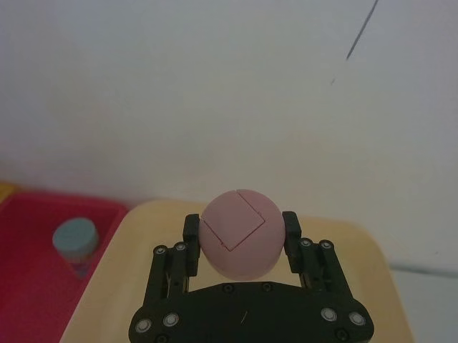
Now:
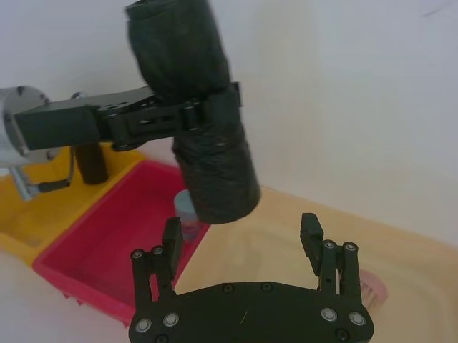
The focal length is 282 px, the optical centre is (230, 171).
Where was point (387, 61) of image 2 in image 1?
[255, 51]
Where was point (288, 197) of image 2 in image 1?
[191, 205]
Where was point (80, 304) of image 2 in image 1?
out of view
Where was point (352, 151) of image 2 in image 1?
[244, 148]
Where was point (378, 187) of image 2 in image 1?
[277, 180]
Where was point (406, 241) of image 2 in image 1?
[312, 227]
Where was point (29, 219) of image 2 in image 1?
out of view
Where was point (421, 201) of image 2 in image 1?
[318, 187]
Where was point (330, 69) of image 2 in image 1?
[199, 64]
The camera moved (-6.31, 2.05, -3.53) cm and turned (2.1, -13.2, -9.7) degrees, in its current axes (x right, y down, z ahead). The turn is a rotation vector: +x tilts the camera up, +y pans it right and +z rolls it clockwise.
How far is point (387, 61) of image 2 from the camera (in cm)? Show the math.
Same point in image 1: (255, 51)
Lens distortion: small
With the camera's turn undone = (255, 51) rotated by (-2.1, 13.2, 9.7) degrees = (342, 68)
Shift in x = 342 - 387 = -45 px
Pixels from centre = 342 - 230 = 112 px
Depth = (focal length × move right - pixels from centre × move ahead) / shift = (282 × (-6.31) - 112 × (-3.53)) / (-45) = (-1779.42 - (-395.36)) / (-45) = -1384.06 / (-45) = 30.8 cm
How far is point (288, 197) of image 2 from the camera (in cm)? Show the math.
Same point in image 1: (191, 205)
Lens distortion: small
With the camera's turn undone = (191, 205) rotated by (-2.1, 13.2, 9.7) degrees = (250, 214)
Shift in x = 250 - 288 = -38 px
Pixels from centre = 250 - 230 = 20 px
Depth = (focal length × move right - pixels from centre × move ahead) / shift = (282 × (-6.31) - 20 × (-3.53)) / (-38) = (-1779.42 - (-70.6)) / (-38) = -1708.82 / (-38) = 45.0 cm
